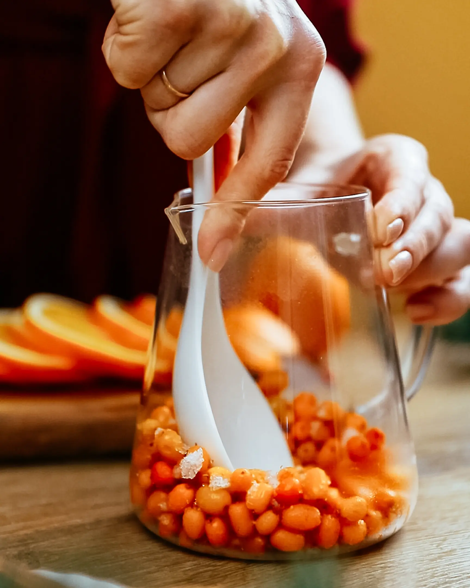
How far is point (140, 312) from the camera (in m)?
0.607
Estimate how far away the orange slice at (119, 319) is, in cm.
54.7
